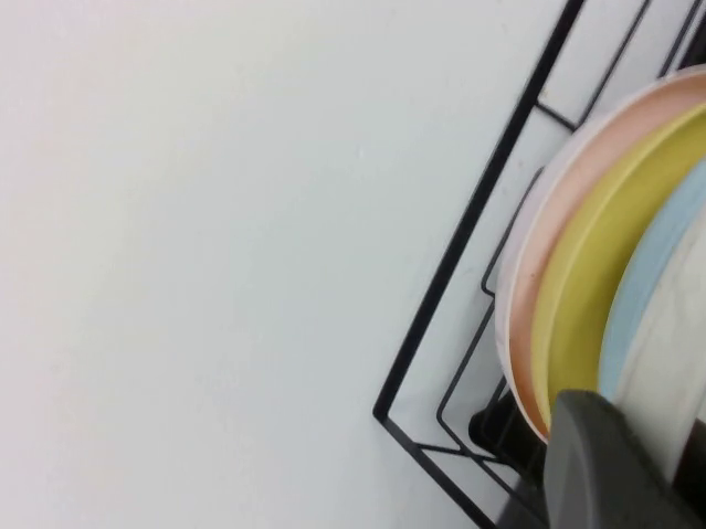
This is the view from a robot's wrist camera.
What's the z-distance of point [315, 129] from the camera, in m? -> 0.34 m
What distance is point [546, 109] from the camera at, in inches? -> 16 in
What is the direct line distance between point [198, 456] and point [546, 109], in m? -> 0.29 m
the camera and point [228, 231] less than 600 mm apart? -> yep
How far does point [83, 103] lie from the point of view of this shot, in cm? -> 28 cm
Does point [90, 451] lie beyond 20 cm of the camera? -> yep
